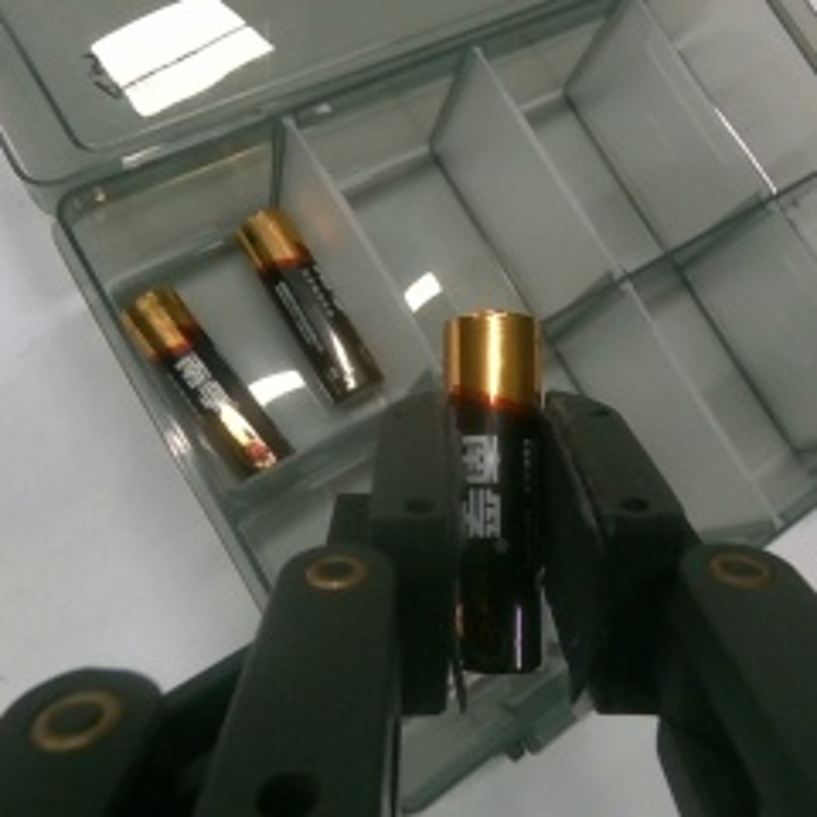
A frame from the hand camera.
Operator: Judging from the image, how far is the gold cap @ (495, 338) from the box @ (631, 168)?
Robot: 0.141 m
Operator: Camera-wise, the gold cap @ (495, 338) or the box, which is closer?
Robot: the gold cap
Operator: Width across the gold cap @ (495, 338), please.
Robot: 0.012 m
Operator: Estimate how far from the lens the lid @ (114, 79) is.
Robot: 0.186 m
